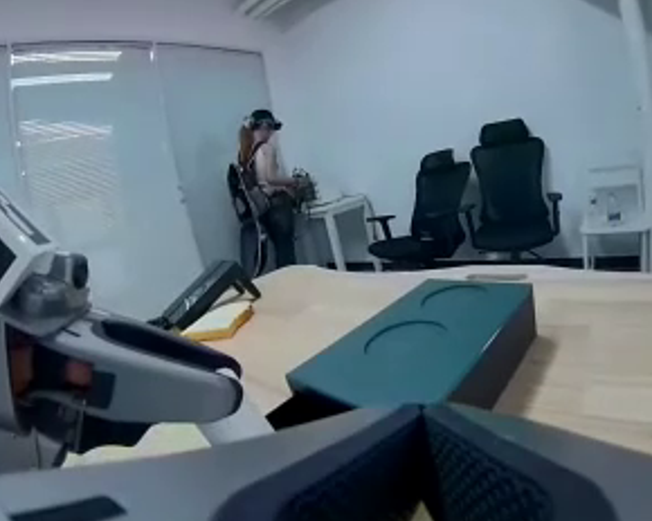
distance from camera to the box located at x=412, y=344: 0.30m
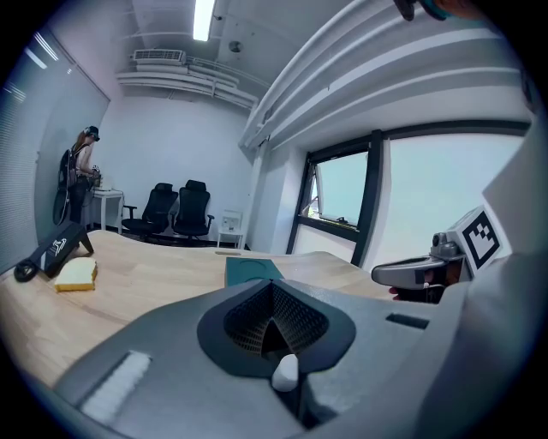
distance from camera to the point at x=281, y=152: 1.82m
